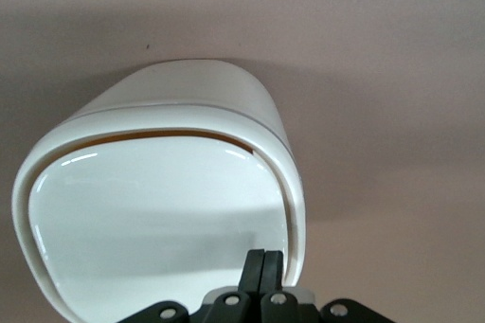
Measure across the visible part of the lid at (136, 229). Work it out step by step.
Actual size ~ 11.4 cm
Edges: (37, 247), (285, 202)
Size in pixels = sqrt((285 - 37)**2 + (247 - 202)**2) = 252 px
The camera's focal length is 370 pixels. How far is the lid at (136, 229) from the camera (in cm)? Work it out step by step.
Distance = focal length * actual size / size in pixels = 370 * 11.4 / 252 = 16.7 cm
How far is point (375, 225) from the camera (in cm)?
34.5
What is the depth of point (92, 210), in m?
0.16
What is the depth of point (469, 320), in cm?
41.8
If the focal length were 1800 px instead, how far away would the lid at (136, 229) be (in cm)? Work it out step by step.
Distance = focal length * actual size / size in pixels = 1800 * 11.4 / 252 = 81.4 cm
